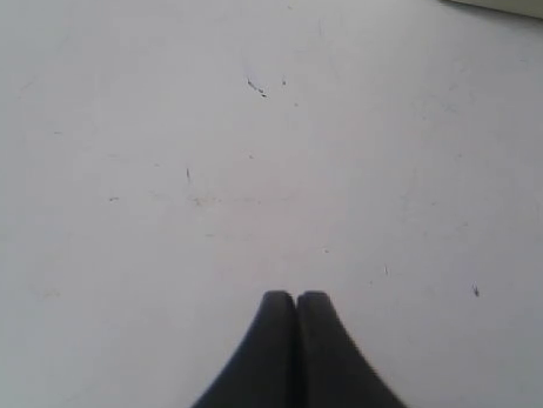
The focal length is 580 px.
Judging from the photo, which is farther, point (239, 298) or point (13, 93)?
point (13, 93)

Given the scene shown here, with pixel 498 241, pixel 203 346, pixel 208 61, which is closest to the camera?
pixel 203 346

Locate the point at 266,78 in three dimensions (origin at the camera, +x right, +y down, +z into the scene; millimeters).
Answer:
(-3, -77, 352)

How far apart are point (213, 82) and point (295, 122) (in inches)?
2.18

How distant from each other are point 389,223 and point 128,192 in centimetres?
13.2

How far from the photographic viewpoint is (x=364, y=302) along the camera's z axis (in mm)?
266

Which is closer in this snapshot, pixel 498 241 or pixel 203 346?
pixel 203 346

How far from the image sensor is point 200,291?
0.254 meters

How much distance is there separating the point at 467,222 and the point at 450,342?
2.96 inches

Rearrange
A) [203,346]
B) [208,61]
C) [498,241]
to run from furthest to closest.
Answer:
[208,61] → [498,241] → [203,346]

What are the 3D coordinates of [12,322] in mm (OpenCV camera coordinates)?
(-99, 45, 229)

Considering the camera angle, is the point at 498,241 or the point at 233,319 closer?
the point at 233,319

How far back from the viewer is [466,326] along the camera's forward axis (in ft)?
0.881

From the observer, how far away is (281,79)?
0.354 meters

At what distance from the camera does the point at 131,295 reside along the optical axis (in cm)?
24.6

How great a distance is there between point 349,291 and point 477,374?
2.55 inches

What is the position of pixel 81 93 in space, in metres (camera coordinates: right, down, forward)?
(-0.104, -0.061, 0.319)

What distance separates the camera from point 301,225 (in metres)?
0.289

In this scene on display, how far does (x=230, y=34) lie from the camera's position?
372 mm

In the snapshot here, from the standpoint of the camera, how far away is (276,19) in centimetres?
38.9

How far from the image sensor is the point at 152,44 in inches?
13.95

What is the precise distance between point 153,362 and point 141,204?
81 millimetres

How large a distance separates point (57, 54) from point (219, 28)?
0.101 meters
